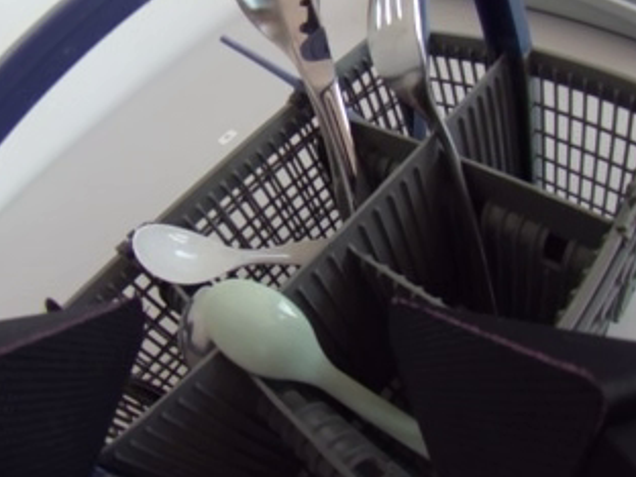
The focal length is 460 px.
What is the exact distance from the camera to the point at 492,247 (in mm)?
166

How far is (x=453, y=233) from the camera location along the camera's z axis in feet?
0.583

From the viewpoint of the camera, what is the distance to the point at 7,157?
53.5 cm

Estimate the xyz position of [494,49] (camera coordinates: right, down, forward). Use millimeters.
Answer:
(75, -75, 170)

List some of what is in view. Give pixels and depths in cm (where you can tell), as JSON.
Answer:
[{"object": "green spoon", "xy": [325, 380], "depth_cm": 14.1}, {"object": "fork", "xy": [394, 29], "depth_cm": 14.2}, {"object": "basket", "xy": [588, 145]}, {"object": "white spoon", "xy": [180, 249], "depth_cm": 17.3}]

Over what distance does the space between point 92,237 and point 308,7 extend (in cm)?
33.3

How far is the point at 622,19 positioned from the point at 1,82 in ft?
1.370

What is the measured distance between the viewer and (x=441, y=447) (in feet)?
0.285

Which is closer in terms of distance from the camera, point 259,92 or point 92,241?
point 92,241

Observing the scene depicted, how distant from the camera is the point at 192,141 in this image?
0.451 m

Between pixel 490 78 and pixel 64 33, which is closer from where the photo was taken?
pixel 64 33

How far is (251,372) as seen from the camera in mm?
132

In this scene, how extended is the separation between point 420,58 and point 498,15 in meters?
0.045

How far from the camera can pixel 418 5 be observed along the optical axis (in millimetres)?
141

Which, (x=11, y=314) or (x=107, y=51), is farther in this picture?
(x=107, y=51)

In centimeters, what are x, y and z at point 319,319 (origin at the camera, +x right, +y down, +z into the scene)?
(0.1, 2.7, 15.4)

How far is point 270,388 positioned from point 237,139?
326mm

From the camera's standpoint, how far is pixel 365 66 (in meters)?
0.216
